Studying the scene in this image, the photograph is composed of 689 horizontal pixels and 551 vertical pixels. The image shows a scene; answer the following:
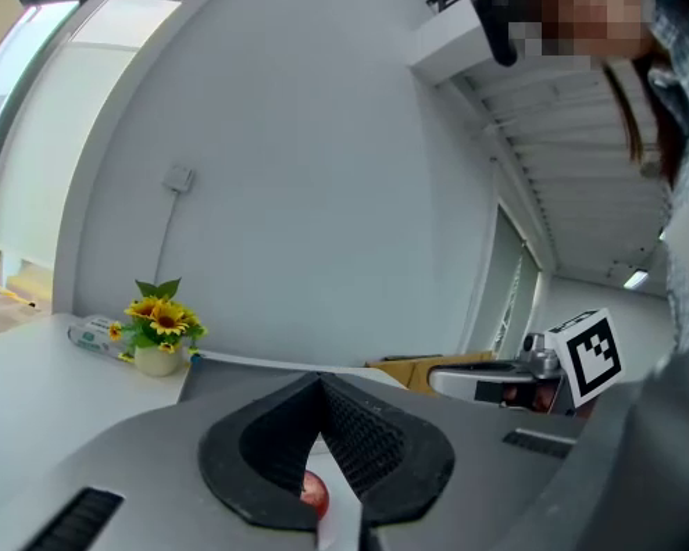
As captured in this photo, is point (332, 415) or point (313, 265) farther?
point (313, 265)

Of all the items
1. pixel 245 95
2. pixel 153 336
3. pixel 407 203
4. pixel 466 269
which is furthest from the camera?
pixel 466 269

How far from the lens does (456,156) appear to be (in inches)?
48.63

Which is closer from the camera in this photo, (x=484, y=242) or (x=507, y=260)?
(x=484, y=242)

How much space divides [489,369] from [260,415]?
0.216 metres

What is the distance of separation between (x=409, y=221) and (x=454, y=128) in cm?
86.6

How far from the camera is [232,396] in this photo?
7.5cm

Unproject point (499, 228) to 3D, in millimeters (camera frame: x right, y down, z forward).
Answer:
(1764, -521, 2124)

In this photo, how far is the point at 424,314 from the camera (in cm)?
123.3

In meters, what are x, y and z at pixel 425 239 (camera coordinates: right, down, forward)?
(0.453, -0.198, 1.139)

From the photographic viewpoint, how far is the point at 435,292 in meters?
1.267

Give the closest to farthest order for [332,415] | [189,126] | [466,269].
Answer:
[332,415]
[189,126]
[466,269]

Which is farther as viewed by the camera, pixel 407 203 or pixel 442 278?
pixel 442 278

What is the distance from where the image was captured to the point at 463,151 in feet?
4.214

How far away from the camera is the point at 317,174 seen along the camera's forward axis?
743mm

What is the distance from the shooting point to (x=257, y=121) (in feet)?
1.929

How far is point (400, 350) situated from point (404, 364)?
100mm

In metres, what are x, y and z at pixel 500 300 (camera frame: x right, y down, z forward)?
(2.049, 0.322, 2.473)

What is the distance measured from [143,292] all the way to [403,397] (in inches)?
22.21

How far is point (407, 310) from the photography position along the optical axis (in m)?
1.135

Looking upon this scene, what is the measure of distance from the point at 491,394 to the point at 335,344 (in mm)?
780

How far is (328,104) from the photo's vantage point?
71.4 cm

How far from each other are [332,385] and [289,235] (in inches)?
26.85
